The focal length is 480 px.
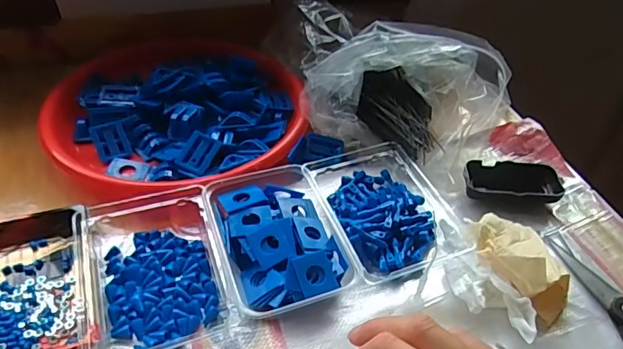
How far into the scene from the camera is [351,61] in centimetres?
60.0

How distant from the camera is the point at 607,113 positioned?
4.262 feet

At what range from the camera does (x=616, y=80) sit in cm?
122.4

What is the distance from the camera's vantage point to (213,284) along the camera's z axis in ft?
1.483

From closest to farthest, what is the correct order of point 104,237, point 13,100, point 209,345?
1. point 209,345
2. point 104,237
3. point 13,100

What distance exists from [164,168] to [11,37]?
335mm

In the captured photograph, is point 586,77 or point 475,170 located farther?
point 586,77

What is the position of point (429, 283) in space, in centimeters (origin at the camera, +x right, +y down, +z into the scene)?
(11.6, 10.7, 46.6)

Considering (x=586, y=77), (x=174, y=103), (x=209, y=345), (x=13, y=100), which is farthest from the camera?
(x=586, y=77)

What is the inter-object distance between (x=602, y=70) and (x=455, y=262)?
1067 millimetres

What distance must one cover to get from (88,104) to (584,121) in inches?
51.03

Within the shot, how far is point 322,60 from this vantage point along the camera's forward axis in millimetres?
616

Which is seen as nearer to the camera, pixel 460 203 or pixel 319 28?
pixel 460 203

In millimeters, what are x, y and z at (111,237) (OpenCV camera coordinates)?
(-195, 62, 497)

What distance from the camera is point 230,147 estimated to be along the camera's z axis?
560 mm

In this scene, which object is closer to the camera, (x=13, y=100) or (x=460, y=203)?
(x=460, y=203)

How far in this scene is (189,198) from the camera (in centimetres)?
50.5

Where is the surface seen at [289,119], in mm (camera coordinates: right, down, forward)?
(-26, -71, 635)

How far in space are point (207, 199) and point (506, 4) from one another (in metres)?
1.147

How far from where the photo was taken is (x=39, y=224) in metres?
0.492

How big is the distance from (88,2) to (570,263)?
70.8 centimetres

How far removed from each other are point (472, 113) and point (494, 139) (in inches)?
2.41

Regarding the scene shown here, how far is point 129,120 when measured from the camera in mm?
601
